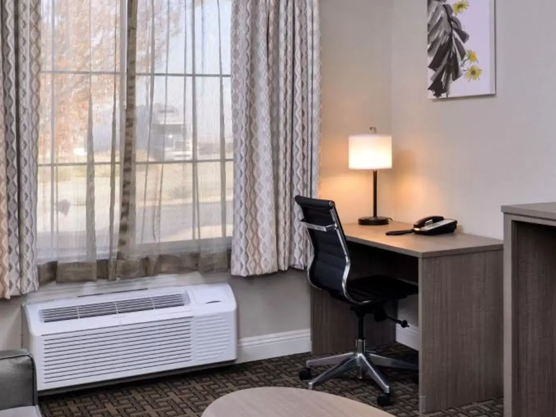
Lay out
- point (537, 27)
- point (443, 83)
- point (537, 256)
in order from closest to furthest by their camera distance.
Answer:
point (537, 256), point (537, 27), point (443, 83)

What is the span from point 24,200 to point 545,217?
2.48 meters

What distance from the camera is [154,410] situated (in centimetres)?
397

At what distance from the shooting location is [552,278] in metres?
3.22

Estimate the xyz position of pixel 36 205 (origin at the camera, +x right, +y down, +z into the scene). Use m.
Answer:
(-1.14, -0.01, 4.22)

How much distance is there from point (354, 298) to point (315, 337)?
0.79 metres

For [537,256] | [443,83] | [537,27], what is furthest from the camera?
[443,83]

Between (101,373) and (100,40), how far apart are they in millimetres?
1647

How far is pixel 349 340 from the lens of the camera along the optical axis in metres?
4.83

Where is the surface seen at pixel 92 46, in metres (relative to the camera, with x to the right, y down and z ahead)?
(-0.89, -0.79, 4.31)

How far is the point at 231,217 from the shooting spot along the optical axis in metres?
4.64

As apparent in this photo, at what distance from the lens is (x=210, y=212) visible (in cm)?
459

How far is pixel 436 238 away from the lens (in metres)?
4.11

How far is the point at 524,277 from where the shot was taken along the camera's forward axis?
10.4ft

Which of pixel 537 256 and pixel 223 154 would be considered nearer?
pixel 537 256

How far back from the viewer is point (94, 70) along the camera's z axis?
4.32 meters

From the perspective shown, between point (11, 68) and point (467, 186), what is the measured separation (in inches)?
90.0

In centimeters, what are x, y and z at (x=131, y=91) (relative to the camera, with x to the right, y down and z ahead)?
(-72, -59, 437)

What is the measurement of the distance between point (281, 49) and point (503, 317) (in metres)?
1.93

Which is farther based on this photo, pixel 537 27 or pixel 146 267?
pixel 146 267

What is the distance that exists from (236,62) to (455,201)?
4.54ft

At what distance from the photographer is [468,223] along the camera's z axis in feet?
14.2

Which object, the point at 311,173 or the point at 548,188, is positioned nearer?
the point at 548,188
